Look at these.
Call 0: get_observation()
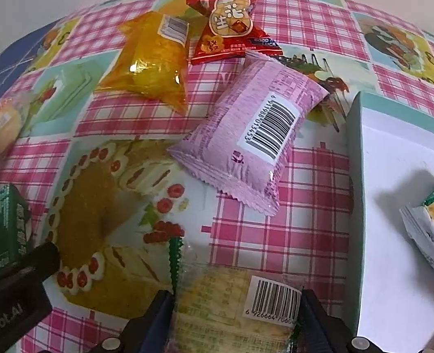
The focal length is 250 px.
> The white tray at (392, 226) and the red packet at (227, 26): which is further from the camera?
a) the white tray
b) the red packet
b
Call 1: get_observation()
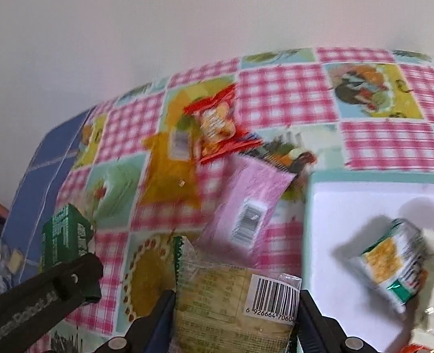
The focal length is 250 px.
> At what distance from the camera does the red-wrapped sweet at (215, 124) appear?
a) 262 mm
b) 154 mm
a
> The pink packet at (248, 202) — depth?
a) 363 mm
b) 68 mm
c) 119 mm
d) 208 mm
d
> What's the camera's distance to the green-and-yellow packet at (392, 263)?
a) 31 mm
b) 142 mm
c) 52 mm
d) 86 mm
b
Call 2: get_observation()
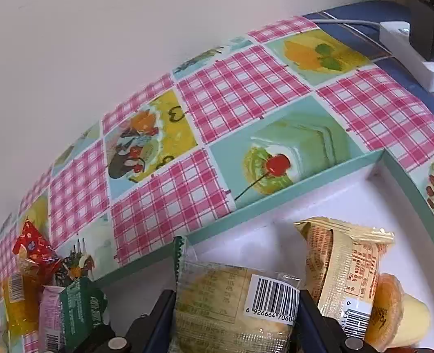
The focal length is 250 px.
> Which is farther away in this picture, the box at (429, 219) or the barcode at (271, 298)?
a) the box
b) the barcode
a
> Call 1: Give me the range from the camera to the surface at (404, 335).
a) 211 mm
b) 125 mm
b
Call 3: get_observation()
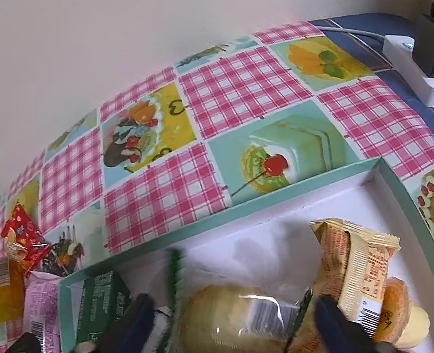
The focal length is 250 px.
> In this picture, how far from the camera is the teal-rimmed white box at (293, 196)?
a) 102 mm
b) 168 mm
b
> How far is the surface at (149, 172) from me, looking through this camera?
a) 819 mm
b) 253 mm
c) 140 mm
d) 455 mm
b
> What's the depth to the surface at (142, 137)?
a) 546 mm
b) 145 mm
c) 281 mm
c
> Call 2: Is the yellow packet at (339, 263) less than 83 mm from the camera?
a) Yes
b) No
b
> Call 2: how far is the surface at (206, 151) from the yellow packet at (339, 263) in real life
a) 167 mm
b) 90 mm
a
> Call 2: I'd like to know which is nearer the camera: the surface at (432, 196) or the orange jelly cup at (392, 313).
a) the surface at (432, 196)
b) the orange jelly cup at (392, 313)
b
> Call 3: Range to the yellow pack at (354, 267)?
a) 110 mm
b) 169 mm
a
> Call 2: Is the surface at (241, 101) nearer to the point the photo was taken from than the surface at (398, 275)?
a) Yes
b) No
b
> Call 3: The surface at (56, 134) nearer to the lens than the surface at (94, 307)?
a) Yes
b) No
b
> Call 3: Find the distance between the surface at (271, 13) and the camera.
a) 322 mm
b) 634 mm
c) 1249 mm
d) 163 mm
a
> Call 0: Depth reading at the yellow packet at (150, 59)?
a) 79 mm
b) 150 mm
b
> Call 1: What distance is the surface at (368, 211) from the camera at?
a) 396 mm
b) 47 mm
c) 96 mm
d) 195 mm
d
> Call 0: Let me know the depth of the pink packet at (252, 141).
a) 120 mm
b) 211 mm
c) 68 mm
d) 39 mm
a
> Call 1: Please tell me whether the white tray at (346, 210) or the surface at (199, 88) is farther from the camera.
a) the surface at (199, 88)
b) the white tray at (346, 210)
a
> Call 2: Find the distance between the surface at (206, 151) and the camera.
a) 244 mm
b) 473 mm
a
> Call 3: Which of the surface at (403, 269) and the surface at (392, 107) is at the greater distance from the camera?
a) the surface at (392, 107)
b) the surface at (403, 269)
a
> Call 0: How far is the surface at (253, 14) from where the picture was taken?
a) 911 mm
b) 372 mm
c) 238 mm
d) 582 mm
c
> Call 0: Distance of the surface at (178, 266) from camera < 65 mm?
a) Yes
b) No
b
